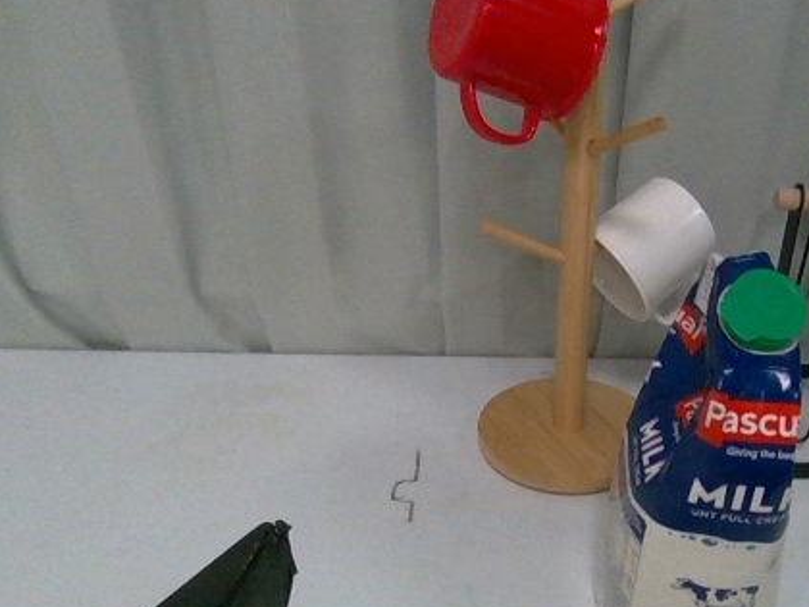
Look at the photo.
Since the cup won't move, the green cap at pixel (763, 309) must go to the left in the image to meet it.
In image terms, the vertical direction the green cap at pixel (763, 309) must move to reach the cup is up.
